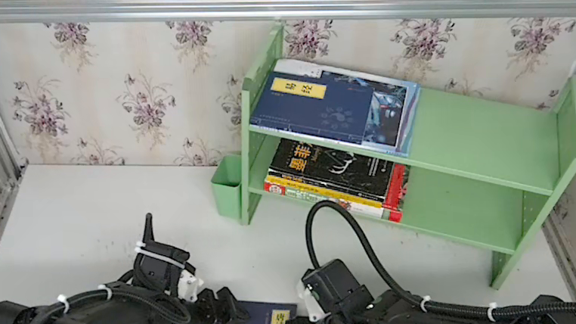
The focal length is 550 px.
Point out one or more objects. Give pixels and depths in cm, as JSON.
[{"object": "black book yellow title", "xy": [314, 163], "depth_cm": 99.7}, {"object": "white science youth magazine", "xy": [391, 113], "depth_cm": 93.8}, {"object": "green pen holder cup", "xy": [226, 187], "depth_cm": 107.7}, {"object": "green metal bookshelf", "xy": [469, 169], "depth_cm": 85.2}]
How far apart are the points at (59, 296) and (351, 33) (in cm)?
78.8
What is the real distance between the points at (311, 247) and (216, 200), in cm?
31.4
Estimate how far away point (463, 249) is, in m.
1.10
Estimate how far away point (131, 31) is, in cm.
107.0
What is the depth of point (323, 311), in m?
0.80
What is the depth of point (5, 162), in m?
1.21
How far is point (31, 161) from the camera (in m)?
1.25
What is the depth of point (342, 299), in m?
0.76
